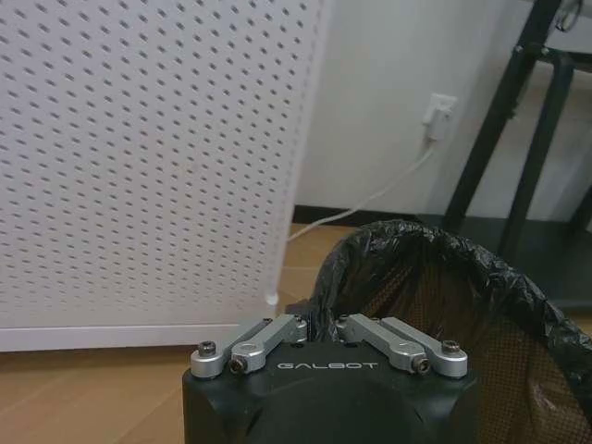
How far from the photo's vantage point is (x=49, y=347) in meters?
0.51

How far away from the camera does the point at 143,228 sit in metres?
0.46

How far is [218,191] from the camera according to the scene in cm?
45.6

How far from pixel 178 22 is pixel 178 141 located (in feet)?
0.40

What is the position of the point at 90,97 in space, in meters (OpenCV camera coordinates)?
(-0.212, -0.134, 0.373)

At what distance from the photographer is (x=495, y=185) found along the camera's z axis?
1215mm

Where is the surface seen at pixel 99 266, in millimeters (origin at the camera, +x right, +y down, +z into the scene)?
(-255, 51, 471)

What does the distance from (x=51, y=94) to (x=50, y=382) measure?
0.41 metres

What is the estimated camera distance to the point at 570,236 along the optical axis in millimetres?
1211

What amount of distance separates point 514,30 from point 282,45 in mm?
897

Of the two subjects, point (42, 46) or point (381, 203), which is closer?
point (42, 46)

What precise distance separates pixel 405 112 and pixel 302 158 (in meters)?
0.66

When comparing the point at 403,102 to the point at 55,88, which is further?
the point at 403,102

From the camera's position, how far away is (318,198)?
1.10 m

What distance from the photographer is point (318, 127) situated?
98.9cm

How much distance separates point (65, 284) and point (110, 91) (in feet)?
0.85

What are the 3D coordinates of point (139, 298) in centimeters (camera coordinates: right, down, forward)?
(-21.9, 9.9, 50.8)

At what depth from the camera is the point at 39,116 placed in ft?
1.22

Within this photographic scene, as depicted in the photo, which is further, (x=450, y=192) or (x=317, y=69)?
(x=450, y=192)

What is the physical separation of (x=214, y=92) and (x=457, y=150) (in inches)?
36.56

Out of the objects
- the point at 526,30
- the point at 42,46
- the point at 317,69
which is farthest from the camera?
the point at 526,30

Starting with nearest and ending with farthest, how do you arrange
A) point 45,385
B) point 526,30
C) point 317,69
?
point 317,69
point 45,385
point 526,30

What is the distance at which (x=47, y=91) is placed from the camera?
362 mm
